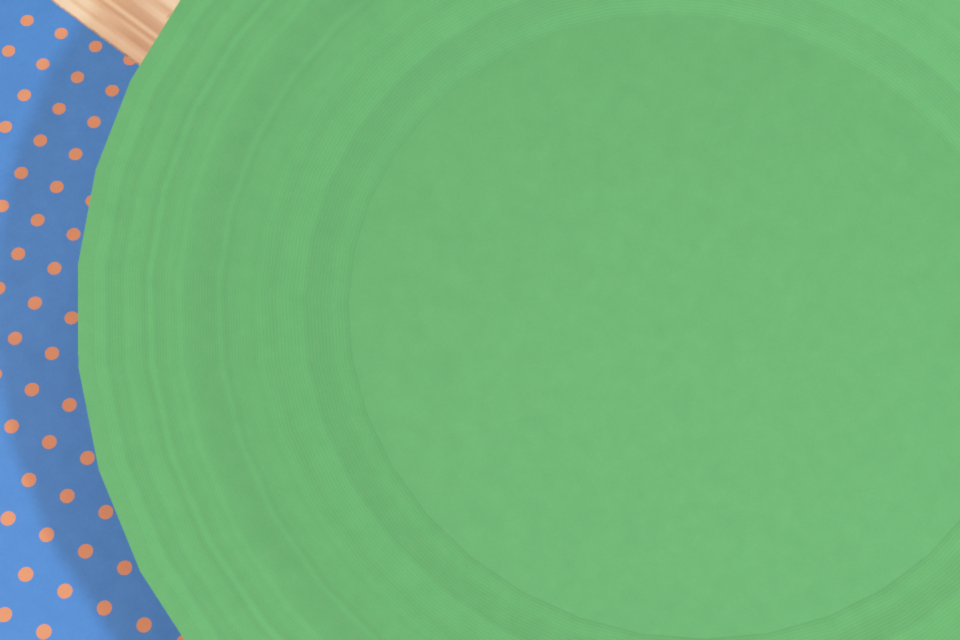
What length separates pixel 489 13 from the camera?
348 millimetres

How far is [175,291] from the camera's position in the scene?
0.312 meters

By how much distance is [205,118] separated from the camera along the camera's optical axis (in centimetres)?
32.5

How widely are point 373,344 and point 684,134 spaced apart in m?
0.080

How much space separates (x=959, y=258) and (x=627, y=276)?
2.67 inches

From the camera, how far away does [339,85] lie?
1.107 feet

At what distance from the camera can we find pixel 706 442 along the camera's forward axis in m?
0.316

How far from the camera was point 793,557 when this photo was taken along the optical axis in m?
0.307

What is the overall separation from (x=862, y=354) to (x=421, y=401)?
88 millimetres

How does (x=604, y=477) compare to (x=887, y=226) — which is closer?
(x=604, y=477)

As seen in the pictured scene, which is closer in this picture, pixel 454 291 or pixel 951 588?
pixel 951 588

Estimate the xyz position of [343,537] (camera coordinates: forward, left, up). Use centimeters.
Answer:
(30.2, 2.5, -4.0)

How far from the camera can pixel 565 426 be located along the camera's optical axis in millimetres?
316

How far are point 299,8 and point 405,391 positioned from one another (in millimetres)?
83

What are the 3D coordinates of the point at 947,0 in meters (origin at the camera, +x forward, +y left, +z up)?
(0.346, -0.099, 0.068)

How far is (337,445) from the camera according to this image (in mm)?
311

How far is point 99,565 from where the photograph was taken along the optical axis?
1.016 ft

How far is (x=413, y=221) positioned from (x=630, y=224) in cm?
4.4

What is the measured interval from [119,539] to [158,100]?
0.086m

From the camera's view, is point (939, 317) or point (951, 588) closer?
point (951, 588)

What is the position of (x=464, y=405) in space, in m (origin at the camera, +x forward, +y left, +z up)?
(0.318, 0.003, -0.017)
